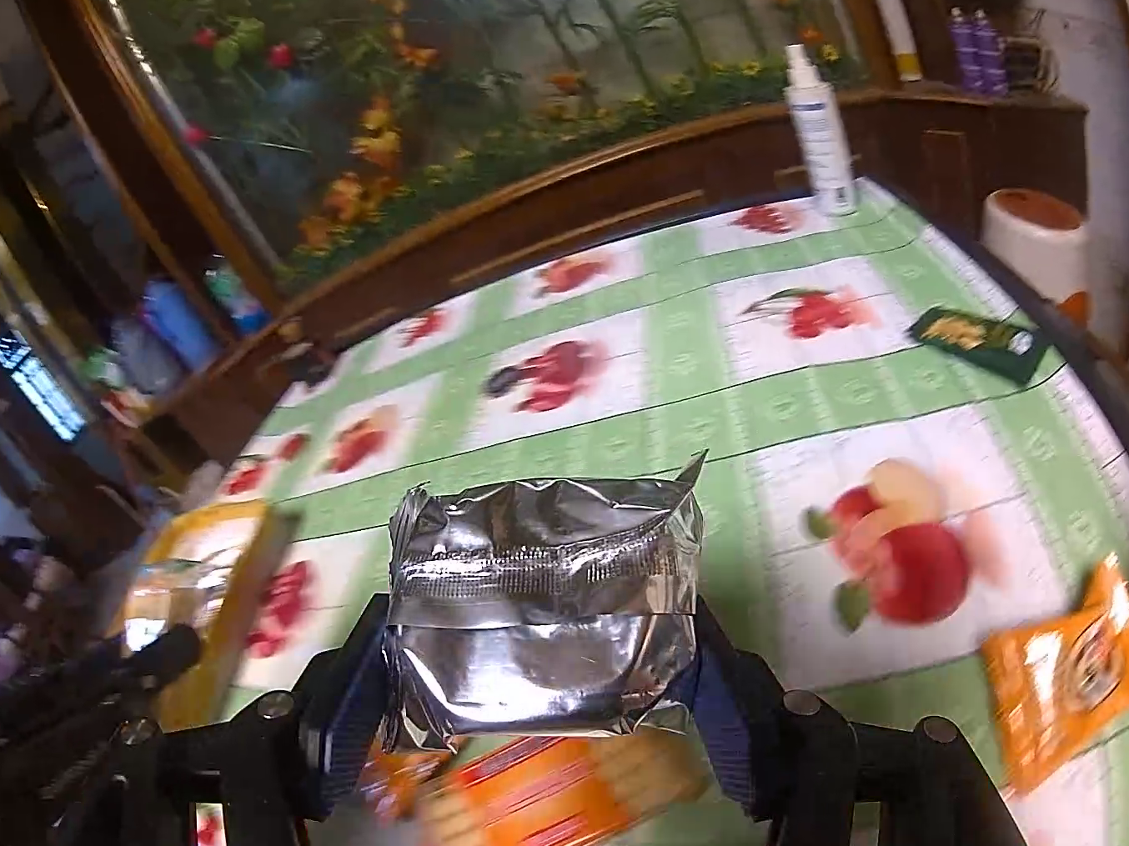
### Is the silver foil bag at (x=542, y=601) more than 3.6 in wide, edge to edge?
No.

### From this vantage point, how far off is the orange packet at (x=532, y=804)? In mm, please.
Close to 167 mm.

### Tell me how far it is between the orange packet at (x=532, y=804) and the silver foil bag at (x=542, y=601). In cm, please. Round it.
Roughly 12 cm.

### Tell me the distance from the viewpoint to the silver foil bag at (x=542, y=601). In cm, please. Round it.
10 cm or so.

